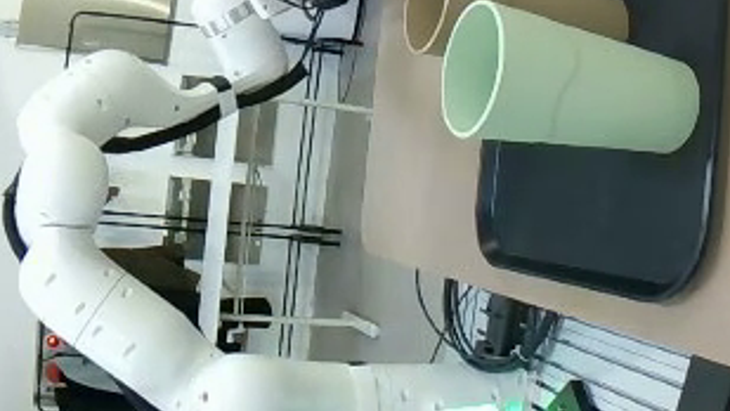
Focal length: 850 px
Q: To grasp the mint cup seen at (530, 79), what opening width is needed?
A) 0.073 metres
B) 0.135 metres
C) 0.040 metres
D) 0.022 metres
A: A
Q: Give an estimate of the overall length of the mint cup seen at (530, 79).
A) 0.057 metres
B) 0.173 metres
C) 0.099 metres
A: B
Q: For my depth test, please say which of the black rounded-square tray and the mint cup seen at (530, 79) is the farther object.
A) the mint cup
B) the black rounded-square tray
A: B
